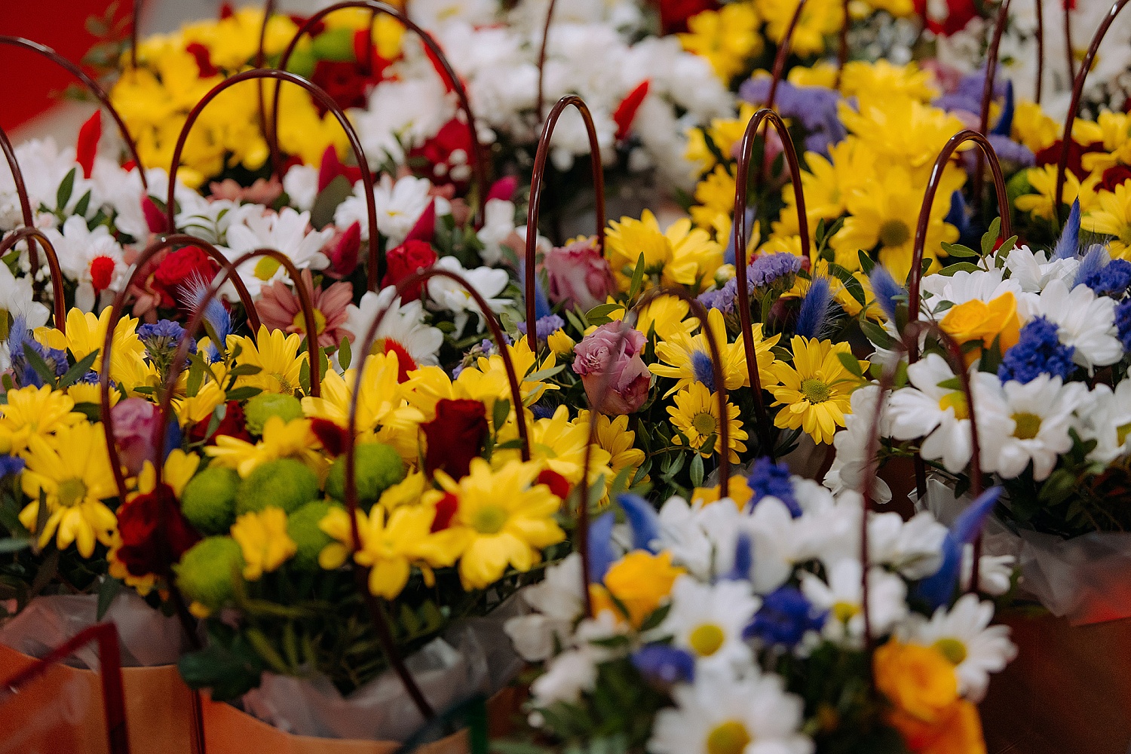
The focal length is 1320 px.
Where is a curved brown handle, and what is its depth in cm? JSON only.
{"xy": [352, 461], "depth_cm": 62.0}
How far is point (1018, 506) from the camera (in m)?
0.724
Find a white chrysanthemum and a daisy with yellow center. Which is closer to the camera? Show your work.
White chrysanthemum: pixel (967, 642), depth ≈ 61.8 cm
Daisy with yellow center: pixel (70, 487), depth ≈ 70.4 cm
Compare the depths: 61.8 < 70.4
Closer to the camera: white chrysanthemum
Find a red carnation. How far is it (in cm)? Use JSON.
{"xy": [151, 531], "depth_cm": 67.0}
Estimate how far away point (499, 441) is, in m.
0.724
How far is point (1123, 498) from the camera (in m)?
0.713
